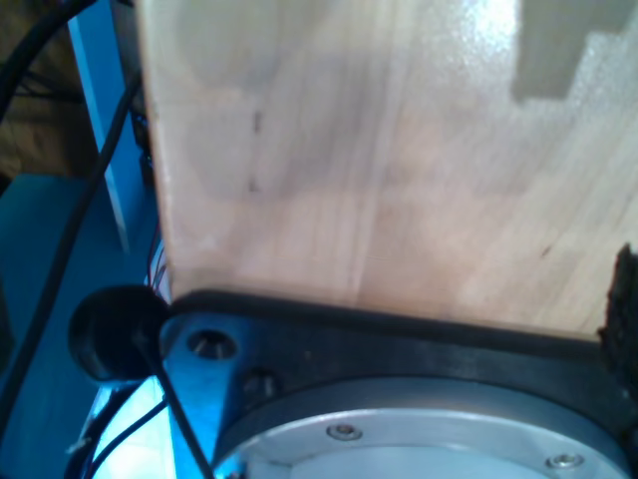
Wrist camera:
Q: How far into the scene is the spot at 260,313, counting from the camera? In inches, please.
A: 5.4 inches.
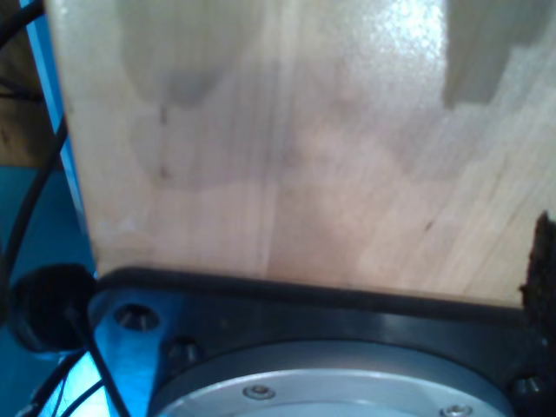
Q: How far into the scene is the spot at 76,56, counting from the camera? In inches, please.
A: 3.8 inches.
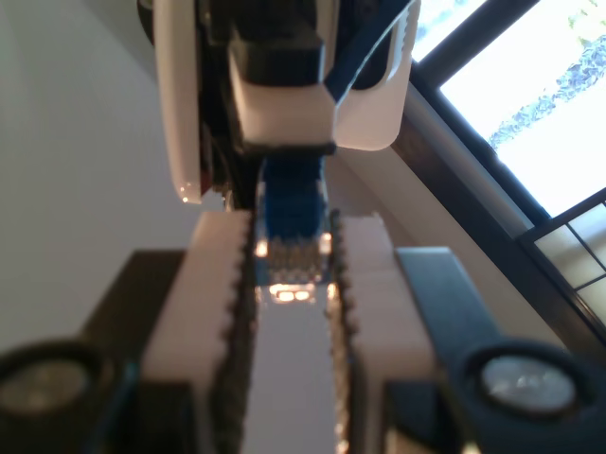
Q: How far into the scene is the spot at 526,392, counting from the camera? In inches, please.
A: 2.8 inches.
